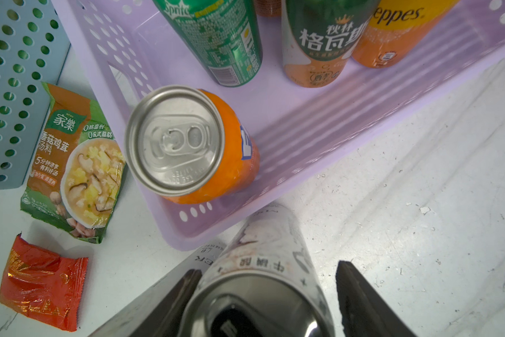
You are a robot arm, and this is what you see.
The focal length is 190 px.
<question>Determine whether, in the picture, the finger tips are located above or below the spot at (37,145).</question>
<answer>below</answer>
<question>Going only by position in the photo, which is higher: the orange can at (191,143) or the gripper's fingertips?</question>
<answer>the orange can at (191,143)</answer>
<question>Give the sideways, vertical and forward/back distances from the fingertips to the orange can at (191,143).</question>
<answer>left 1.4 inches, up 2.1 inches, forward 1.2 inches</answer>
